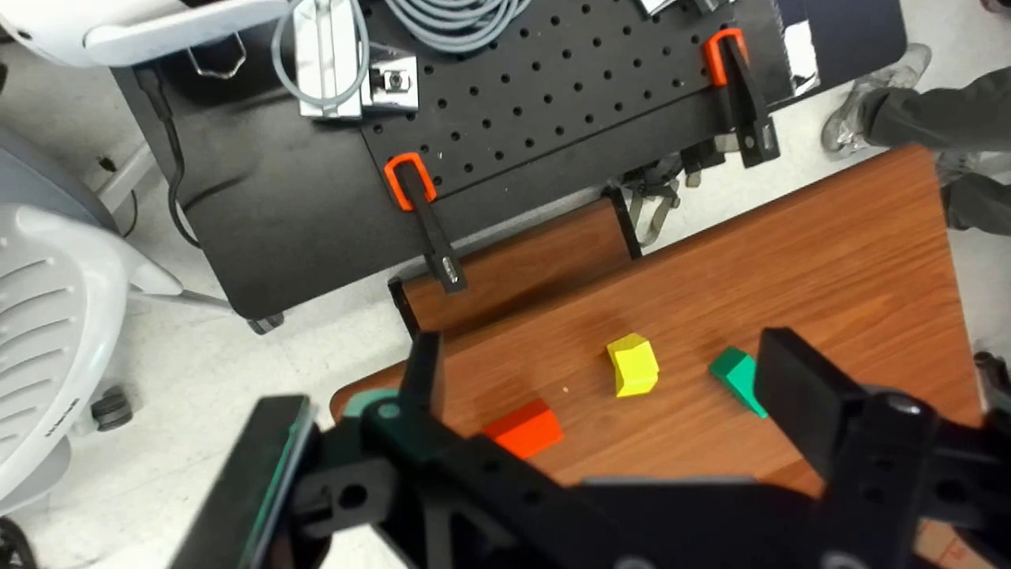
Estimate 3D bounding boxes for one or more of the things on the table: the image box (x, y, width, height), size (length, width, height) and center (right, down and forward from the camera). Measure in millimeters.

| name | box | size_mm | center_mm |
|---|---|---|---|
| yellow block | [607, 333, 52, 64] | [44, 32, 47] | [105, 68, 496] |

